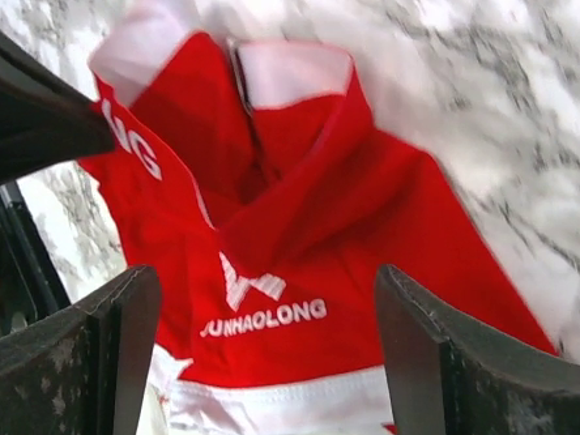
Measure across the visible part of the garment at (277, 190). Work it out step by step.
True size ≈ 17.0 cm
Endpoints: (211, 38), (378, 423)
Size in pixels = sqrt((378 - 211)^2 + (423 - 38)^2) = 420 px
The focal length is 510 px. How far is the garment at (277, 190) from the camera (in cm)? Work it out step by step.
Distance = focal length * true size / size in pixels = 510 * 17.0 / 420 = 20.6 cm
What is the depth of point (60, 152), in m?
0.236
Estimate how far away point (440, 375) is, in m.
0.085
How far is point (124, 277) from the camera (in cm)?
12.9
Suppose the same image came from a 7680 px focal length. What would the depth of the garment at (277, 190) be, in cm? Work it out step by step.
Distance = focal length * true size / size in pixels = 7680 * 17.0 / 420 = 310.9 cm
